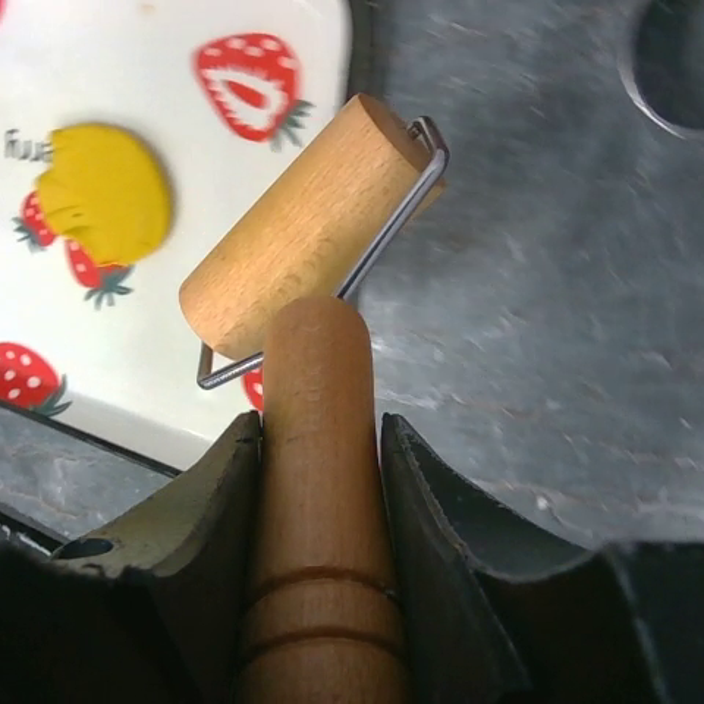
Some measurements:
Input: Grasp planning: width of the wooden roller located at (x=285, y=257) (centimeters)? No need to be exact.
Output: 4 centimeters.
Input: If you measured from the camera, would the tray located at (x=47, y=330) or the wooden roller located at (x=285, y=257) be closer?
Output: The wooden roller.
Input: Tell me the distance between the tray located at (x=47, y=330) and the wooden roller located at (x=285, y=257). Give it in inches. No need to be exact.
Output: 10 inches.
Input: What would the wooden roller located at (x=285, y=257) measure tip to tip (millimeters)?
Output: 94 millimeters.
